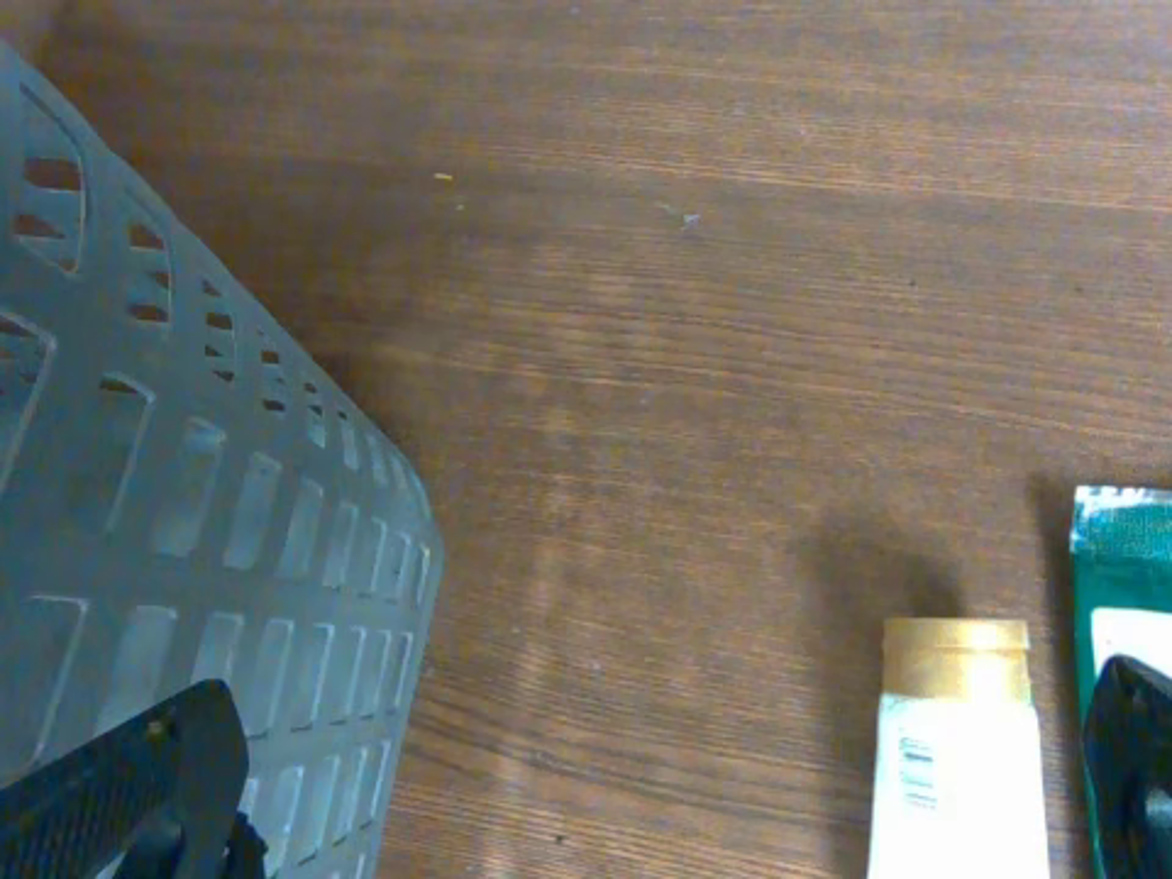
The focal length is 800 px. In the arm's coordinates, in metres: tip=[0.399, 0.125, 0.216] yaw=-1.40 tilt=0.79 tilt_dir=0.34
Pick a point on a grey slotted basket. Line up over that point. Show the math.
Grey slotted basket: pixel (147, 521)
Where the gripper would land: (735, 710)
Error right in the image: about -0.098 m
Error up in the image: about 0.033 m
Image right, in the arm's axes = (cos(yaw), sin(yaw)) = (cos(-1.40), sin(-1.40)) = (0.170, -0.985)
Image up, in the arm's axes = (-sin(yaw), cos(yaw)) = (0.985, 0.170)
Move = error right * image right + error up * image up = -0.098 * (0.170, -0.985) + 0.033 * (0.985, 0.170) = (0.016, 0.102) m
Target = tip + move = (0.399, 0.125) + (0.016, 0.102) = (0.415, 0.227) m
Length of the move = sqrt(0.016^2 + 0.102^2) = 0.103 m
Lined up already (within 0.02 m)? 0.103 >= 0.02, so no
